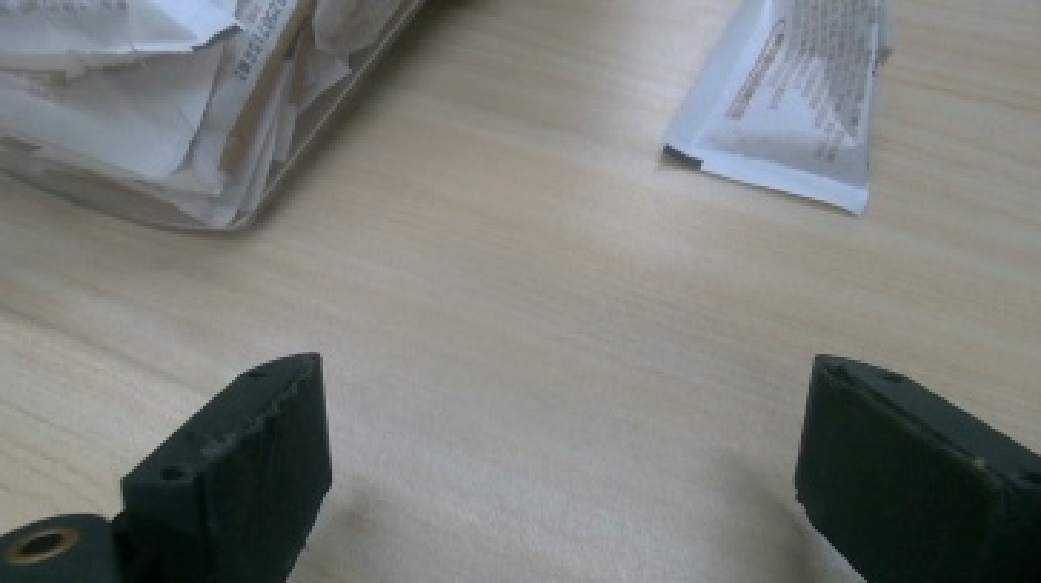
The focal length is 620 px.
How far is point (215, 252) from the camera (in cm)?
13.8
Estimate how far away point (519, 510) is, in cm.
10.7
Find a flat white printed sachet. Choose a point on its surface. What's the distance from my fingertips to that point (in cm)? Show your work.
Where the fingertips would meet: at (554, 378), depth ≈ 11.2 cm
Flat white printed sachet: at (790, 95), depth ≈ 15.1 cm
Forward = object depth - fingertip depth = 15.1 - 11.2 = 3.9 cm
Right of the fingertips ≈ 6.1 cm
Down from the fingertips ≈ -6.7 cm
Straight-line distance = √(forward² + right² + down²) = √(3.9² + 6.1² + (-6.7)²) = 9.9 cm
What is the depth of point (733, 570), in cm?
10.2
